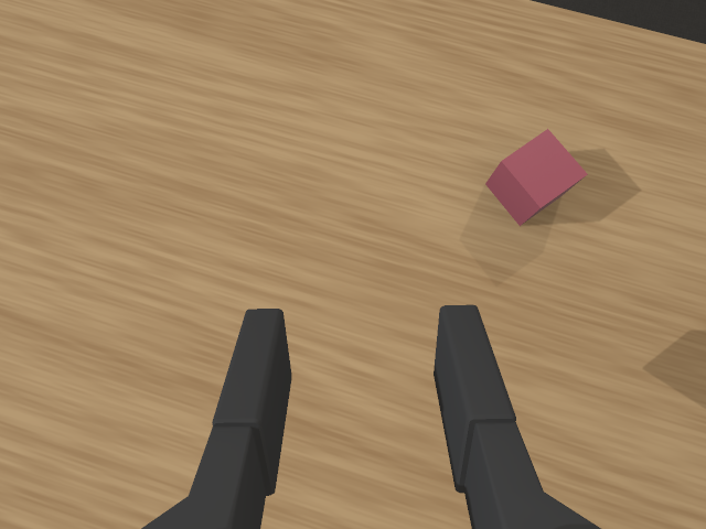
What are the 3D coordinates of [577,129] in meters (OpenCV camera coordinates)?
(0.123, -0.074, 0.260)

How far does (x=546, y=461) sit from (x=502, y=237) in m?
0.11

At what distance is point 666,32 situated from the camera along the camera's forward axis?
103.4 cm

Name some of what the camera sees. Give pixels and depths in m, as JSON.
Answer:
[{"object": "cube", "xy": [534, 176], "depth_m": 0.223}]

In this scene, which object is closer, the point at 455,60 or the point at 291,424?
the point at 291,424

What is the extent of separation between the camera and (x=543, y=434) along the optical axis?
226mm

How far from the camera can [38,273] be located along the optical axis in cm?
24.5

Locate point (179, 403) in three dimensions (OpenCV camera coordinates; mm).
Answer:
(-84, 68, 231)

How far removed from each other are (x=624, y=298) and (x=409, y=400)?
120 millimetres

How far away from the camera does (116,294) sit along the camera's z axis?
0.795ft

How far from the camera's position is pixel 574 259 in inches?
9.62

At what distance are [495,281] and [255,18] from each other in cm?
20.2

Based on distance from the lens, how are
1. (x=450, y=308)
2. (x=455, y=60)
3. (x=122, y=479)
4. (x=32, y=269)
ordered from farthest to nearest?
1. (x=455, y=60)
2. (x=32, y=269)
3. (x=122, y=479)
4. (x=450, y=308)

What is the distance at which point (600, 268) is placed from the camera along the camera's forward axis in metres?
0.24

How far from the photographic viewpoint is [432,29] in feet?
0.90

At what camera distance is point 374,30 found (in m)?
0.27

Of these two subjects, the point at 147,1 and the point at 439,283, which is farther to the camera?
the point at 147,1

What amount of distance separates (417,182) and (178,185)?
5.04 inches
